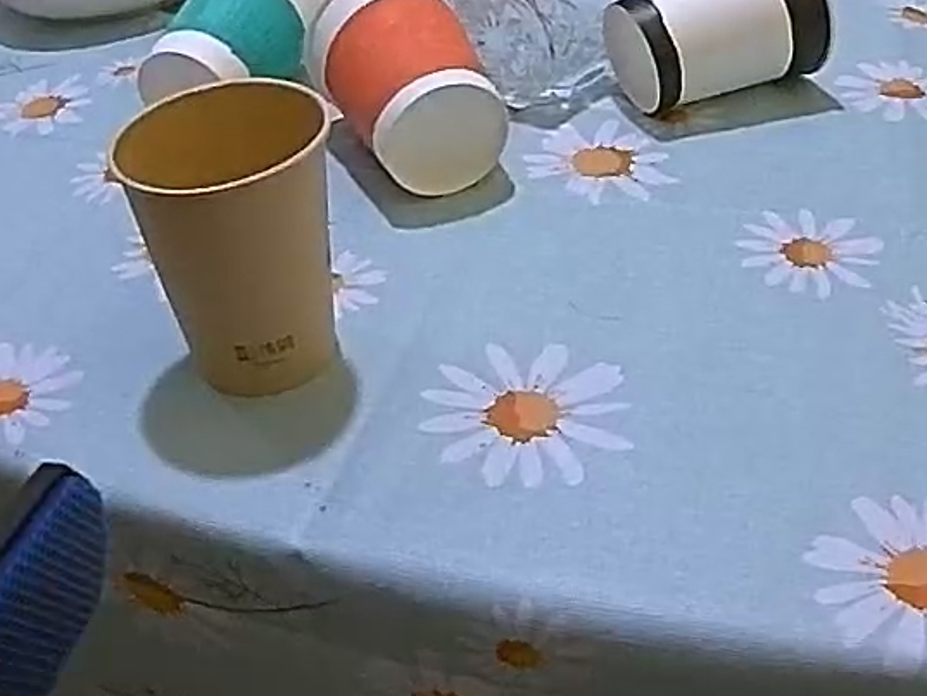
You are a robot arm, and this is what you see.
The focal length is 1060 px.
[request] Need to know how long the brown paper cup located at (252, 292) is before moving on. Use mm. Just the number.
[reply] 103
[request] 30 mm of clearance, enough for the brown paper cup located at (252, 292)? Yes or no?
[reply] No
